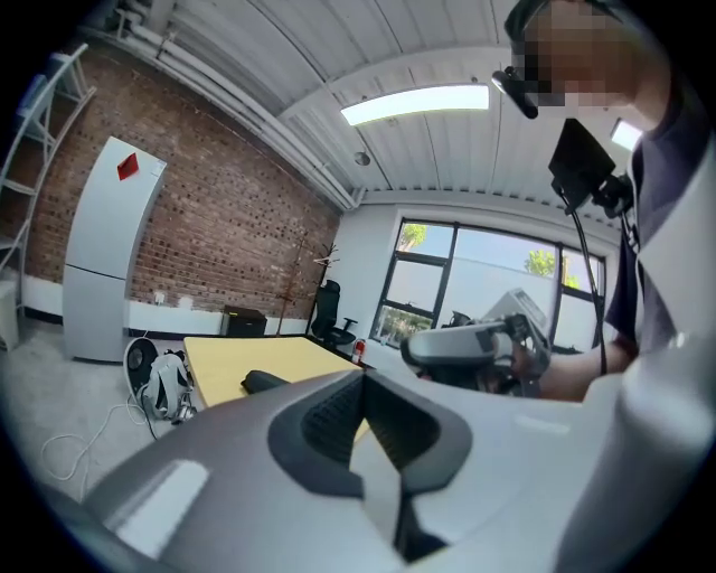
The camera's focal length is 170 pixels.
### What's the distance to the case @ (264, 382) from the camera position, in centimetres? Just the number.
33.5

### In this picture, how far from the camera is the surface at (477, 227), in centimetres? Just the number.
220.5

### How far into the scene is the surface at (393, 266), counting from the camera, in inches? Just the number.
105.8

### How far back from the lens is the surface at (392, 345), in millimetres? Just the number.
2485

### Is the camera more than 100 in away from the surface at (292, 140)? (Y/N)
N.

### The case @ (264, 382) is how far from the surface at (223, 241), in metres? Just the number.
1.923

